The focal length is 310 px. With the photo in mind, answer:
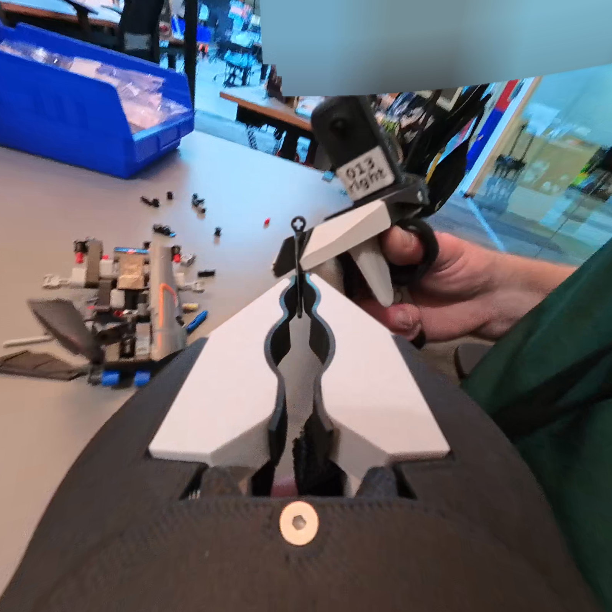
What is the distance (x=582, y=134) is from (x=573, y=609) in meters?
4.65

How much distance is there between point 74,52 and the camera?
0.47 metres

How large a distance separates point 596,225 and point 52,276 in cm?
476.7

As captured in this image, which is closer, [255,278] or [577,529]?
[577,529]

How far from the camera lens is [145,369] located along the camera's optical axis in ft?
0.62

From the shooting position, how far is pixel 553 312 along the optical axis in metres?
0.20

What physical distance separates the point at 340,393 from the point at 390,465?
2.0cm

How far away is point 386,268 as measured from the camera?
186 millimetres

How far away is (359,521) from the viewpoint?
0.05 meters

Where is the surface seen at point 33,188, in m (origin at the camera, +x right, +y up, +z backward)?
(-0.288, 0.123, -0.321)

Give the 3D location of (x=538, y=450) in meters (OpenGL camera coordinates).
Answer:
(0.125, -0.078, -0.168)

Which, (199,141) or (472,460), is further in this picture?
(199,141)

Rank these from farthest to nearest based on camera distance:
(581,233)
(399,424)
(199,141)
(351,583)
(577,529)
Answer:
1. (581,233)
2. (199,141)
3. (577,529)
4. (399,424)
5. (351,583)

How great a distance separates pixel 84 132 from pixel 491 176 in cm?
447.1

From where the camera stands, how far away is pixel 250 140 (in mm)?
2015

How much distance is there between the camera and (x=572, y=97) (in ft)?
10.57

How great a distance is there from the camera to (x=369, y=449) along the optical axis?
0.210ft
